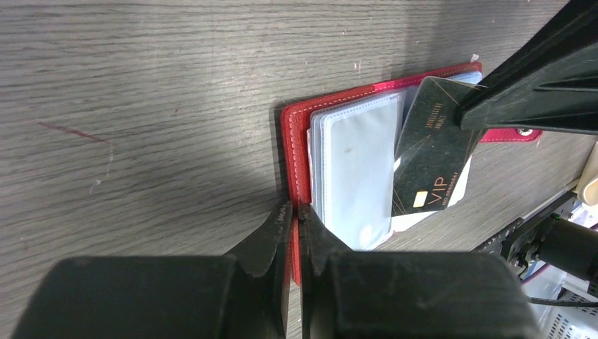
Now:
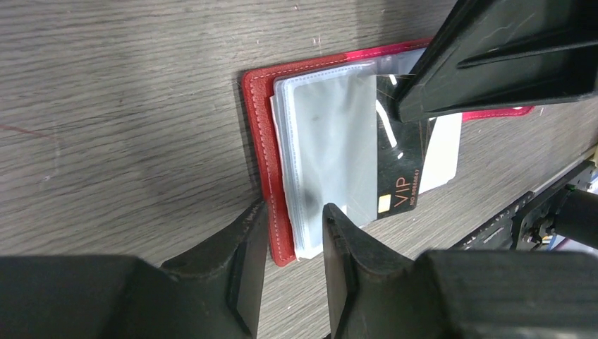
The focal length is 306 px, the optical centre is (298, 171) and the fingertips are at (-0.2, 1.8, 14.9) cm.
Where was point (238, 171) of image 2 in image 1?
[271, 186]
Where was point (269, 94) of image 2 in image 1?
[306, 128]
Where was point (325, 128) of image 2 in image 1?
[356, 159]
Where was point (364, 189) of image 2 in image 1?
[383, 208]
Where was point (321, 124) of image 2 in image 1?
[353, 156]
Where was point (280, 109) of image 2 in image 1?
[316, 142]
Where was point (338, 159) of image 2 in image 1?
[365, 188]
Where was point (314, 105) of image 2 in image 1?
[347, 138]
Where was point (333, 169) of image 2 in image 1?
[360, 196]
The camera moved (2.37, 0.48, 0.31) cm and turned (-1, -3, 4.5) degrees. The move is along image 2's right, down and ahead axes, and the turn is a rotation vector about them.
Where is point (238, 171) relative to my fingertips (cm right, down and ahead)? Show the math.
In image 1: (271, 186)
Lens distortion: small
Without the rotation = (271, 186) rotated by (1, 3, -4.5) degrees = (288, 182)
Parallax in x = 288 - 238 = 50 px
Pixels from centre = 288 - 298 = -10 px
Depth = (focal length · move right - pixels from centre · move ahead) / parallax = (306 · 2.37 - (-10) · 0.31) / 50 = (725.22 - (-3.1)) / 50 = 728.32 / 50 = 14.6 cm
Right of the camera = (x - centre x) · depth / focal length = (238 - 298) · 14.6 / 306 = -2.9 cm
Down from the camera = (y - centre y) · depth / focal length = (171 - 171) · 14.6 / 306 = 0.0 cm
Offset = (right, down, depth) - fingertips = (-2.9, 0.0, 14.6) - (-0.2, 1.8, 14.9) = (-2.7, -1.8, -0.3) cm
Between the fingers? maybe
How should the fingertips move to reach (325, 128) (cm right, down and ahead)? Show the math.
In image 1: (356, 159)
Lens distortion: small
Without the rotation = (356, 159) rotated by (1, 3, -4.5) degrees = (371, 148)
Parallax in x = 371 - 325 = 46 px
Pixels from centre = 371 - 298 = 73 px
Depth = (focal length · move right - pixels from centre · move ahead) / parallax = (306 · 2.37 - 73 · 0.31) / 46 = (725.22 - 22.63) / 46 = 702.59 / 46 = 15.3 cm
Right of the camera = (x - centre x) · depth / focal length = (325 - 298) · 15.3 / 306 = 1.4 cm
Down from the camera = (y - centre y) · depth / focal length = (128 - 171) · 15.3 / 306 = -2.1 cm
Offset = (right, down, depth) - fingertips = (1.4, -2.1, 15.3) - (-0.2, 1.8, 14.9) = (1.6, -3.9, 0.4) cm
Between the fingers? no
